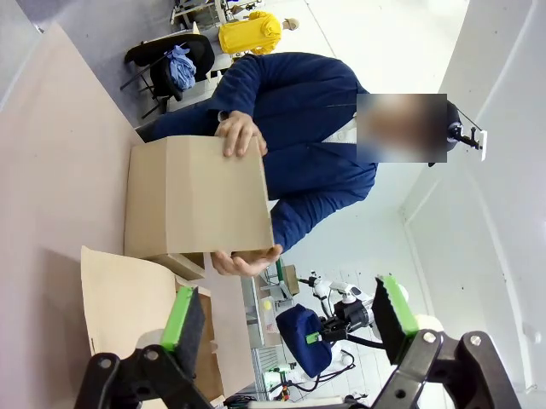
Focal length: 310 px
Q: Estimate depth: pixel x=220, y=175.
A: 0.56 m
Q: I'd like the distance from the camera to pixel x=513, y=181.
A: 2.01 m
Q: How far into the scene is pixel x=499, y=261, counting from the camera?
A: 2.25 m
